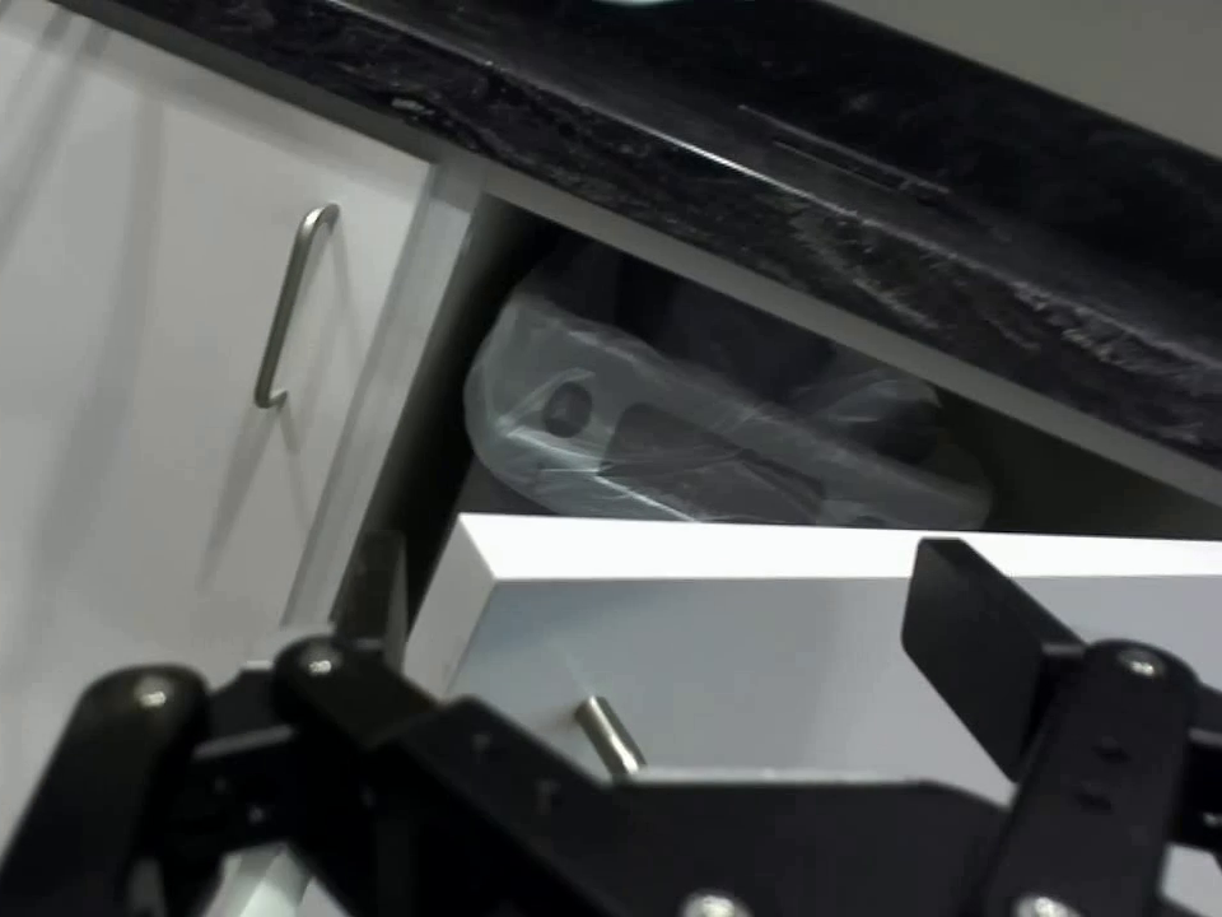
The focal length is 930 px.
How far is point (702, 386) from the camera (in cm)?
49.5
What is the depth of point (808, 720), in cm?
22.0
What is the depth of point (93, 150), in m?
0.47
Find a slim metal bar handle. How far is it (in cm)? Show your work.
Pixel: (325, 214)
Endpoints: (264, 408), (322, 206)
Span in the image = √((322 − 264)² + (408 − 206)²) = 210 px
True span ≈ 10.9 cm
Distance = focal length × true span ÷ span in the image = 930 × 10.9 ÷ 210 = 48.3 cm
